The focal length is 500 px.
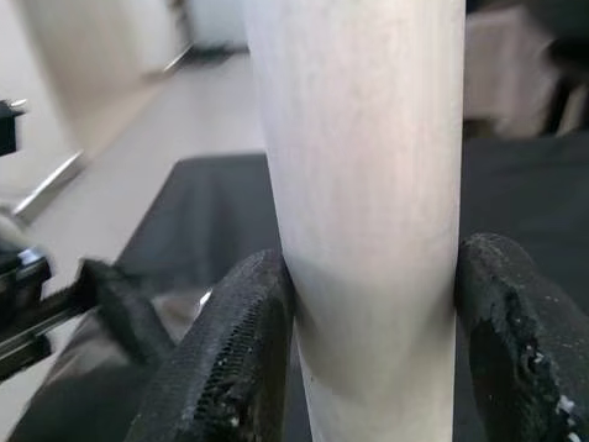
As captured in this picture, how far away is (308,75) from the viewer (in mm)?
69

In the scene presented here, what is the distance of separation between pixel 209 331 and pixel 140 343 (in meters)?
0.14

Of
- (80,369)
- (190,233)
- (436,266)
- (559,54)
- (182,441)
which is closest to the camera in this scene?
(182,441)

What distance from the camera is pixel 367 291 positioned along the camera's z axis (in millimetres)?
80

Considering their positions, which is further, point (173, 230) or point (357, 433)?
point (173, 230)

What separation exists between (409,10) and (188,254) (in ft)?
1.07

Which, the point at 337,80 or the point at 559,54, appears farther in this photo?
the point at 559,54

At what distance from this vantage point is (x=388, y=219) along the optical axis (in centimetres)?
7.4

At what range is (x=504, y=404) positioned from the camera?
0.07 metres

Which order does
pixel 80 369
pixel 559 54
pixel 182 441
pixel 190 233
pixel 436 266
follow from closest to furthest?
pixel 182 441, pixel 436 266, pixel 80 369, pixel 190 233, pixel 559 54

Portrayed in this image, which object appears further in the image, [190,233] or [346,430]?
[190,233]

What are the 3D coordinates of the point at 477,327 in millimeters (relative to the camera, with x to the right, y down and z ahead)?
(29, 17, 78)

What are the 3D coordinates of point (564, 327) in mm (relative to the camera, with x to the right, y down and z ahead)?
(35, 14, 62)

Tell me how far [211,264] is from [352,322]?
28.3 centimetres

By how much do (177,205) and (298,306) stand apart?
357 millimetres

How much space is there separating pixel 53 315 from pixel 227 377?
0.19 meters

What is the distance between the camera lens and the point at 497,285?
2.91 inches

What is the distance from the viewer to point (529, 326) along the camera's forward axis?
0.207 feet

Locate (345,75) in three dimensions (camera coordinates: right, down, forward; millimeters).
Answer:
(7, -20, 66)

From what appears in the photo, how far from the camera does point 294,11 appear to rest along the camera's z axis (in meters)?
0.07

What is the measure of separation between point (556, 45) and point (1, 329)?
90.4 cm

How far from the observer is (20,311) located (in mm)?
225

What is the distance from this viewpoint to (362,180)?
0.07 m
